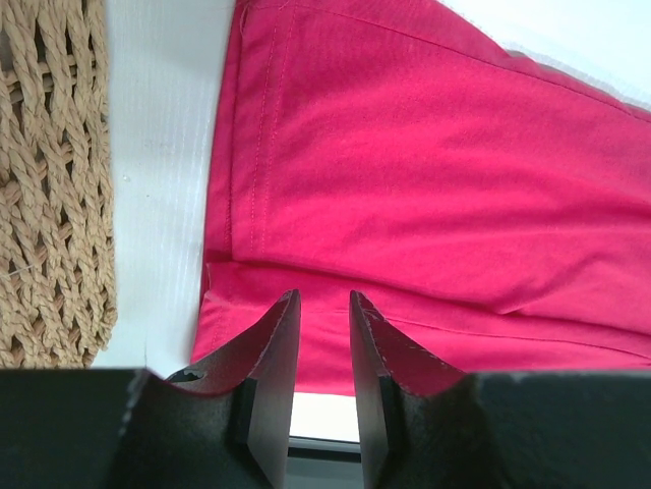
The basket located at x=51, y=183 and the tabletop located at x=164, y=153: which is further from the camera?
The tabletop
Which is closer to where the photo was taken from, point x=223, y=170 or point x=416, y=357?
Point x=416, y=357
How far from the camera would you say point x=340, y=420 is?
Roughly 37.3 cm
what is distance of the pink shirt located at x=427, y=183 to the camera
Roughly 22.8 cm
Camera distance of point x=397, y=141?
Roughly 21.3 cm
